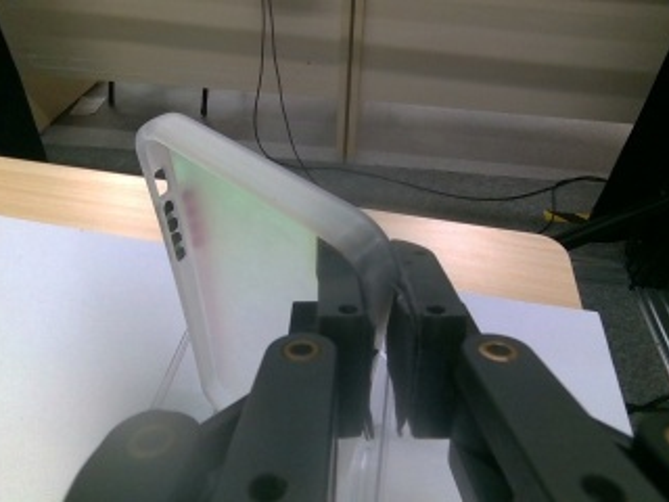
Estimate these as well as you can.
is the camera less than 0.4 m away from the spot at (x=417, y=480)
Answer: yes
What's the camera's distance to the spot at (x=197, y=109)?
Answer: 1.90 m
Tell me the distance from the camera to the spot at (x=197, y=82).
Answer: 1.43 m
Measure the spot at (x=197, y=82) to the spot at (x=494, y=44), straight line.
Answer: 0.89 m
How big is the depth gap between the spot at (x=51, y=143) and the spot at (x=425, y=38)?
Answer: 0.44 m
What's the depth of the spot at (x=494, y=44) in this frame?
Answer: 1.25 m
